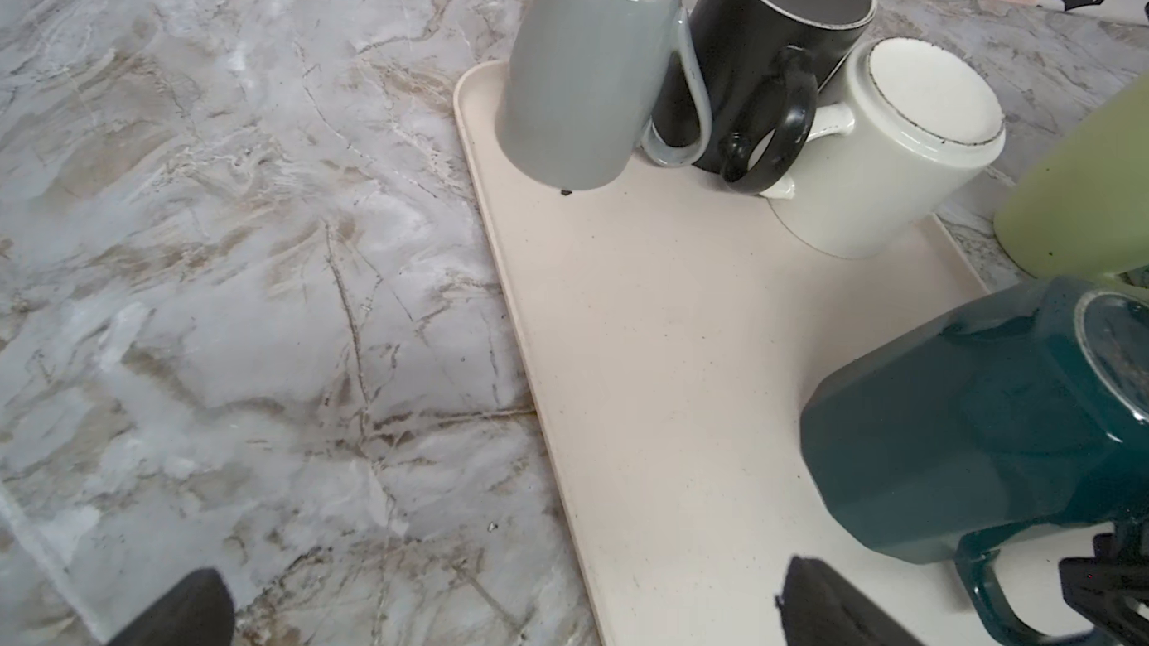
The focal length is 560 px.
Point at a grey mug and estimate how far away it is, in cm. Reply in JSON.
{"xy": [605, 27], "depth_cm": 23.4}
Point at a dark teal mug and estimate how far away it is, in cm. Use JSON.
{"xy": [1042, 411], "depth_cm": 16.8}
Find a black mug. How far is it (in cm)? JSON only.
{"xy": [782, 14], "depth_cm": 24.8}
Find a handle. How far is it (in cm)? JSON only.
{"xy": [666, 156], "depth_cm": 31.4}
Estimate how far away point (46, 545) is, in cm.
19.5
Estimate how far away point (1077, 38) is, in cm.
48.2
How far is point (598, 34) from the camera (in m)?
0.237
